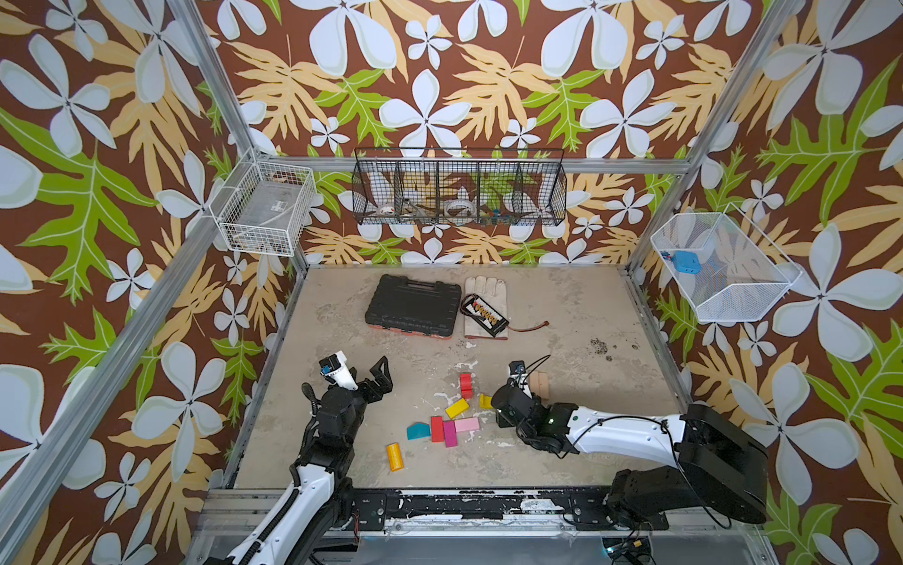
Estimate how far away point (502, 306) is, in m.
1.105
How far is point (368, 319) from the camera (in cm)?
103.4
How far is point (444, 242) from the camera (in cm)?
118.9
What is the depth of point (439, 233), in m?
1.161
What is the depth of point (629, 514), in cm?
65.0
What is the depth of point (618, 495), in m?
0.652
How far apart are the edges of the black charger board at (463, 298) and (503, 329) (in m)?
0.161
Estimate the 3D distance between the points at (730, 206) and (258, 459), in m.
1.292
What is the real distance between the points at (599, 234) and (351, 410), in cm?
95.7
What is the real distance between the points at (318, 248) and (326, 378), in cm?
65.5
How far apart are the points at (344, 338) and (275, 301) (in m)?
0.264
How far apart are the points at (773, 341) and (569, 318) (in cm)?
47.9
